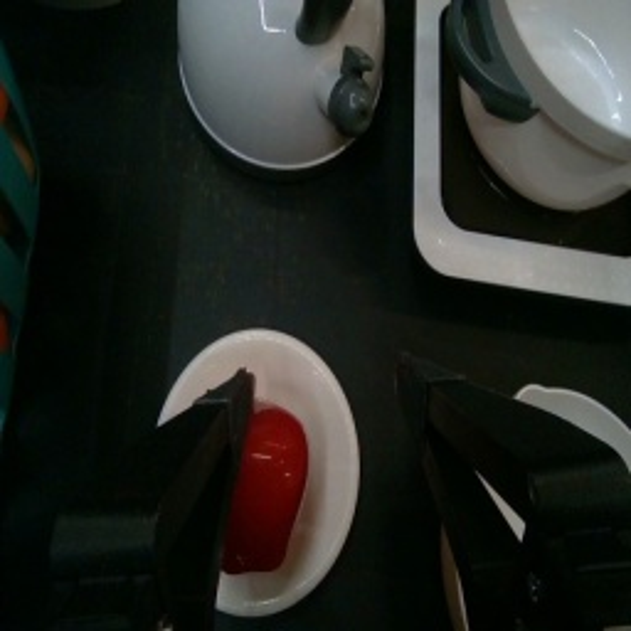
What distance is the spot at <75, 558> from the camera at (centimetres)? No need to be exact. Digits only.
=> 7
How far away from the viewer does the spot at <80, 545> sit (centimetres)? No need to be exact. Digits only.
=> 7
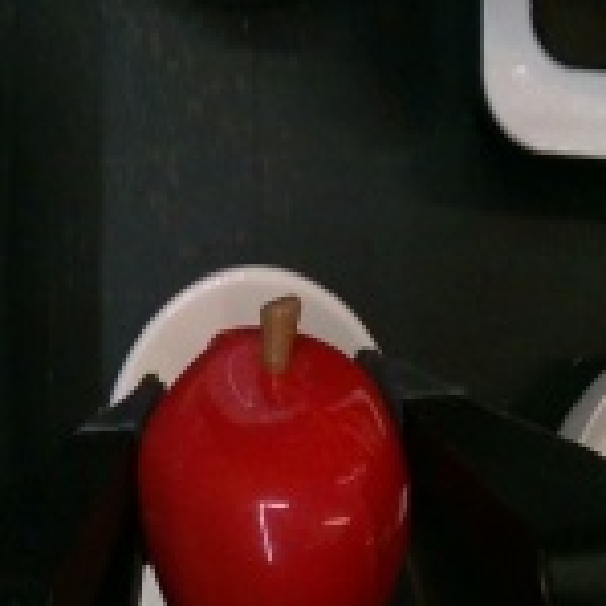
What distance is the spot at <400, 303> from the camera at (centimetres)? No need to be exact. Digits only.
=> 22
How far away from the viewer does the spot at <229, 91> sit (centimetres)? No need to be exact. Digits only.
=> 22
